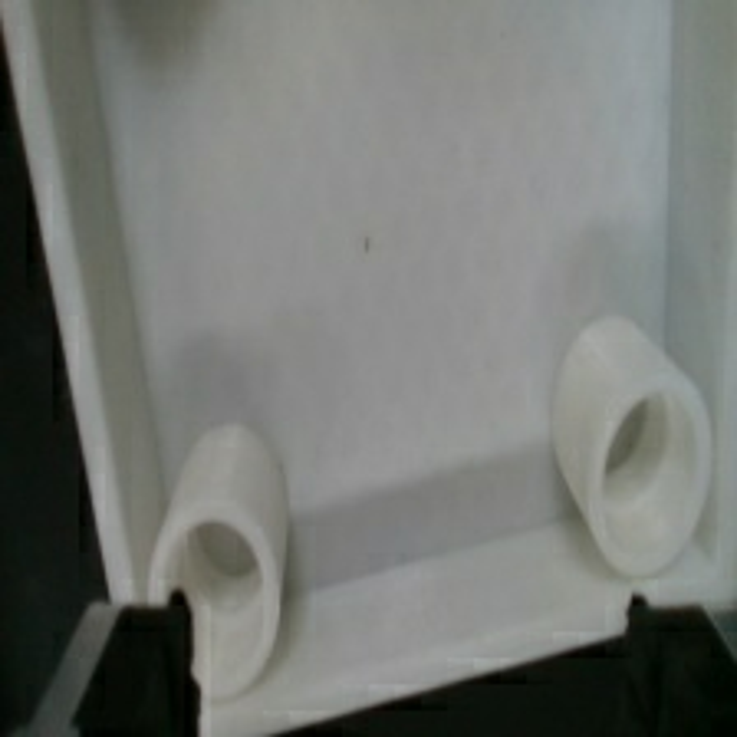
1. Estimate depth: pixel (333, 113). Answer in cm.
14.1 centimetres
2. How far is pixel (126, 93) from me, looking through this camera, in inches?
5.3 inches
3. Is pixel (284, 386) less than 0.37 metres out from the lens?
yes
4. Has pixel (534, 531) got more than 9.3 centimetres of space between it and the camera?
yes
